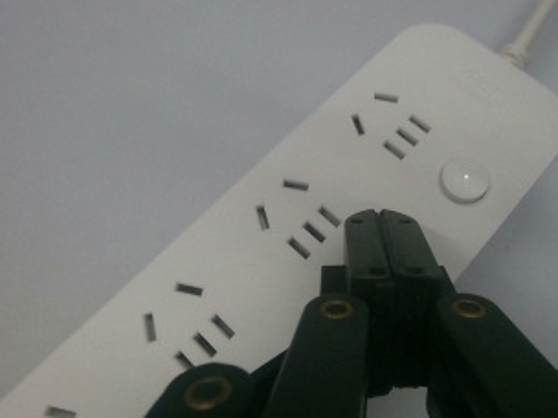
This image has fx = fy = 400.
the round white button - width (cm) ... 1.4
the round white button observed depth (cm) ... 11.7
